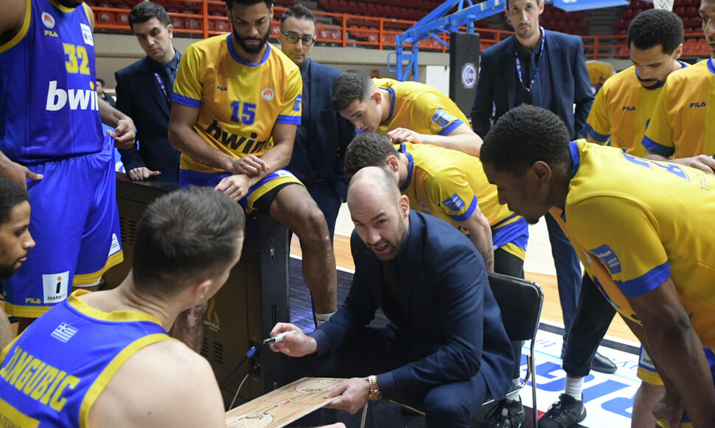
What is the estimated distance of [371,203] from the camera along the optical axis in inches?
97.4

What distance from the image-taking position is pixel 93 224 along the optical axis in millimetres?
2991

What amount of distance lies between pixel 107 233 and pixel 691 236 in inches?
96.7

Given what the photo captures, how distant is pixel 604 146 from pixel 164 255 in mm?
1302

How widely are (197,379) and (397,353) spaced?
1526mm

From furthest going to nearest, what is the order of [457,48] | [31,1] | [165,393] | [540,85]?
[457,48] > [540,85] > [31,1] > [165,393]

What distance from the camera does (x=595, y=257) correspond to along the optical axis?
5.71 ft

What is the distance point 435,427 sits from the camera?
227cm

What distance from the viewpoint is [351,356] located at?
2.76 m

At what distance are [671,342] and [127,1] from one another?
47.3 feet

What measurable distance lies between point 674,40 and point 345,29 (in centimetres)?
1231

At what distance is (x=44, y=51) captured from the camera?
267 centimetres

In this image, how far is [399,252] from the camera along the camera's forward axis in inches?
101

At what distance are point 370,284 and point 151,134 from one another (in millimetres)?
2200

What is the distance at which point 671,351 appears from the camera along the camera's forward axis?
1624 mm

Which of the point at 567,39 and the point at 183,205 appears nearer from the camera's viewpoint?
the point at 183,205

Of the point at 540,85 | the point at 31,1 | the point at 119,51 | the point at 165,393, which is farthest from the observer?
the point at 119,51

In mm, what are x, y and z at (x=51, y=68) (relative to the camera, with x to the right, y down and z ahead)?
(-1239, -594, 2697)

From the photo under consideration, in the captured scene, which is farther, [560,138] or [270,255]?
[270,255]

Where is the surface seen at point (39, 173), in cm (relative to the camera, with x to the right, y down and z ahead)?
(-129, -17, 273)

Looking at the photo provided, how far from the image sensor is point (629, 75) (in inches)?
140

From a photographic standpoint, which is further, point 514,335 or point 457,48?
point 457,48

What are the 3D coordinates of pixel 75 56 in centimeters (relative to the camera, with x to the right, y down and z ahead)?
(-119, -67, 280)
